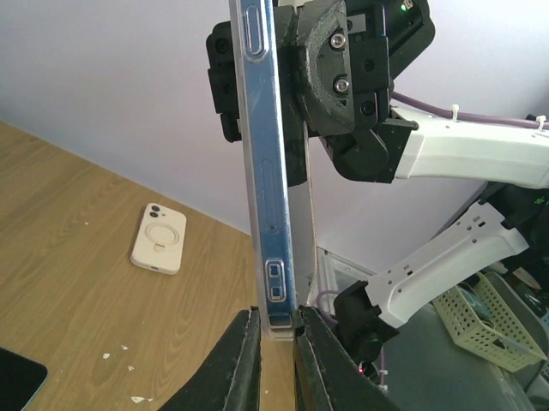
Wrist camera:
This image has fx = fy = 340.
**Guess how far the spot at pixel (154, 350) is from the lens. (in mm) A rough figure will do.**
The spot at pixel (154, 350) sits about 419 millimeters away.

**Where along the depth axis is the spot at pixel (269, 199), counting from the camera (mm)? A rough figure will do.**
About 89 millimeters.

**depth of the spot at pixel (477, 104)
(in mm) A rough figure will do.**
I'd estimate 625 millimeters.

